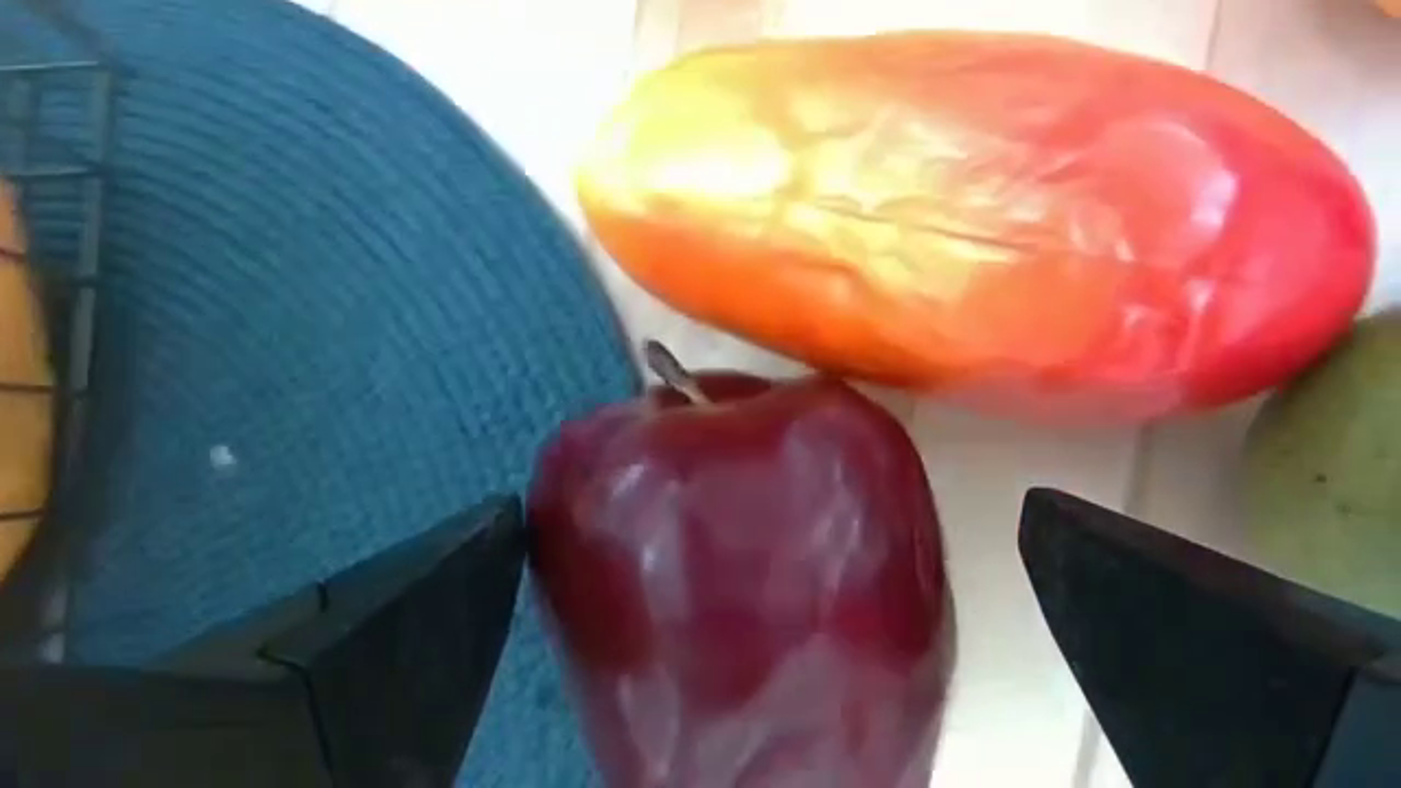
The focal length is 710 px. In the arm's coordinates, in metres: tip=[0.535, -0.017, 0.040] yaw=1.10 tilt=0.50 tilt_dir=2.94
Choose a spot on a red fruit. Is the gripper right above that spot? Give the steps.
Red fruit: pixel (740, 578)
Spot straight below the gripper: (772, 524)
Error right in the image ~ -0.003 m
Error up in the image ~ -0.007 m
Image right, in the arm's axes = (cos(yaw), sin(yaw)) = (cos(1.10), sin(1.10)) = (0.454, 0.891)
Image up, in the arm's axes = (-sin(yaw), cos(yaw)) = (-0.891, 0.454)
Move = error right * image right + error up * image up = -0.003 * (0.454, 0.891) + (-0.007) * (-0.891, 0.454) = (0.005, -0.006) m
Target = tip + move = (0.535, -0.017) + (0.005, -0.006) = (0.540, -0.023) m
Length of the move = sqrt(0.005**2 + (-0.006)**2) = 0.008 m
Lined up (within 0.02 m)? 0.008 < 0.02, so yes
